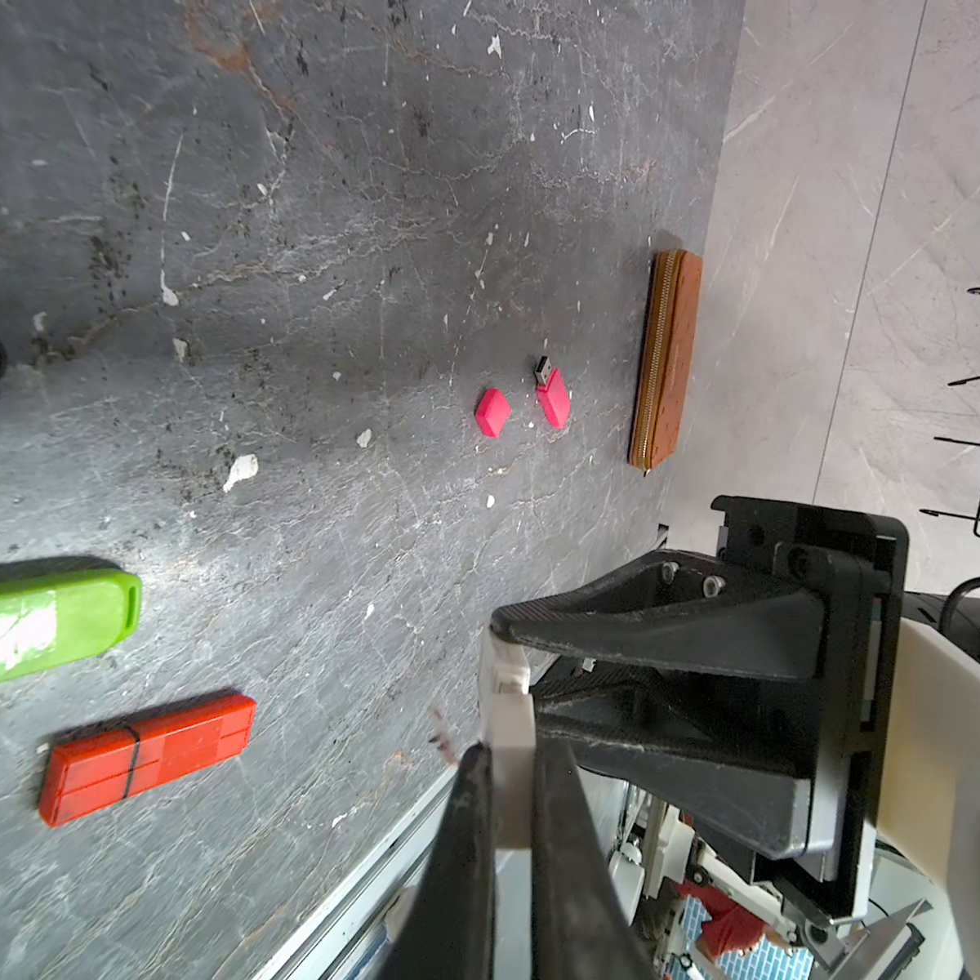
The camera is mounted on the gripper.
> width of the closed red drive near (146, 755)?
Best guess: 1.9 cm.
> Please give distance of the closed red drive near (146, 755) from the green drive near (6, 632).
Roughly 5.3 cm in a straight line.
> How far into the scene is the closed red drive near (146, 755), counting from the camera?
Depth: 15.0 cm.
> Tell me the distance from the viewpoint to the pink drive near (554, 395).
Its depth is about 34.4 cm.
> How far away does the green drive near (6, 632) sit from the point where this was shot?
It's about 11.6 cm away.
